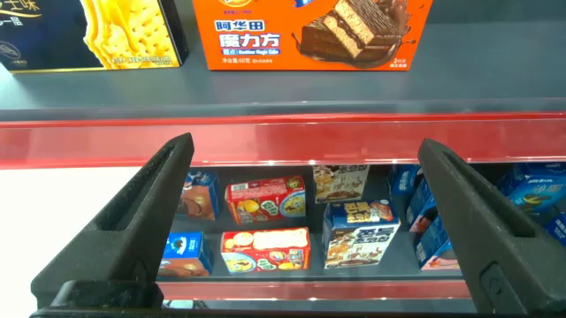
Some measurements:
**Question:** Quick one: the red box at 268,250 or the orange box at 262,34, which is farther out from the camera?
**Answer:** The red box.

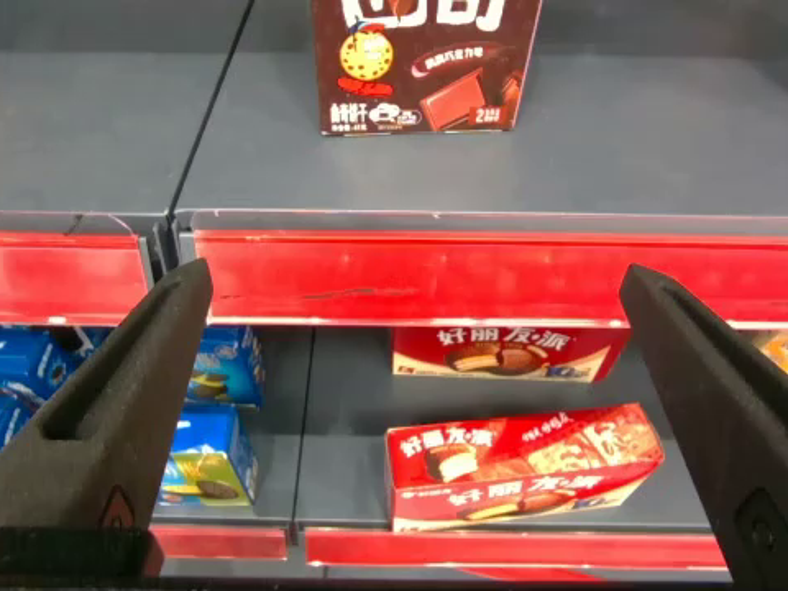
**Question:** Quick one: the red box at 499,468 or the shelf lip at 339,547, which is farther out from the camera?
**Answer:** The shelf lip.

